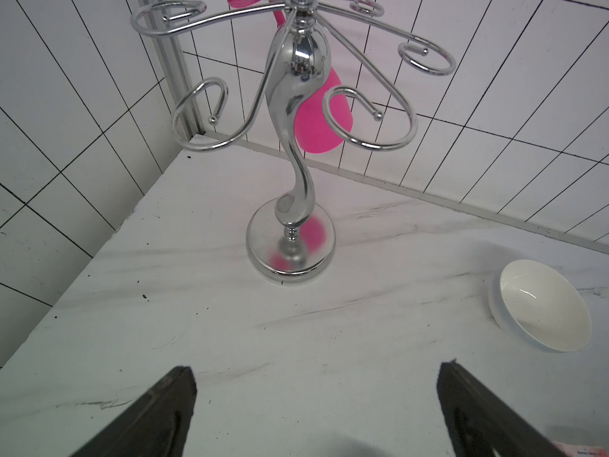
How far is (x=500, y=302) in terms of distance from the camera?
1.131ft

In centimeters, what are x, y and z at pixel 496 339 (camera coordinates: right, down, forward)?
(28.1, 15.3, 37.1)

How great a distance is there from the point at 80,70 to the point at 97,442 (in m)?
0.44

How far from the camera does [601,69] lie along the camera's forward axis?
317mm

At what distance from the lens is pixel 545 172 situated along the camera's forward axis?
0.43m

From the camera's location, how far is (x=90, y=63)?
1.131 ft

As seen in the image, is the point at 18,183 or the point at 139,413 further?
the point at 18,183

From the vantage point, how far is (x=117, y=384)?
12.08 inches

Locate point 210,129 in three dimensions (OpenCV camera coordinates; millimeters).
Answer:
(-205, -203, 562)

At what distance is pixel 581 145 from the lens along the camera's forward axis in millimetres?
386

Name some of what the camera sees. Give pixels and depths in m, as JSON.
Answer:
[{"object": "chrome hook stand", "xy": [291, 237], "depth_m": 0.400}, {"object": "white bowl", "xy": [542, 304], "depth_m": 0.380}]

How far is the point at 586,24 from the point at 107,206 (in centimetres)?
69.0

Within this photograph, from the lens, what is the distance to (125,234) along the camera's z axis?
1.339 ft

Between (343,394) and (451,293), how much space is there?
0.22 metres

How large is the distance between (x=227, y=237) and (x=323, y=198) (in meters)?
0.19

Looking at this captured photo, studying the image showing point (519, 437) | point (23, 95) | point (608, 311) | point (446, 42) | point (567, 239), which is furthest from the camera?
point (567, 239)

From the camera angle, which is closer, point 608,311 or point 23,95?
point 23,95

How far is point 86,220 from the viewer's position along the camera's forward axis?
397mm
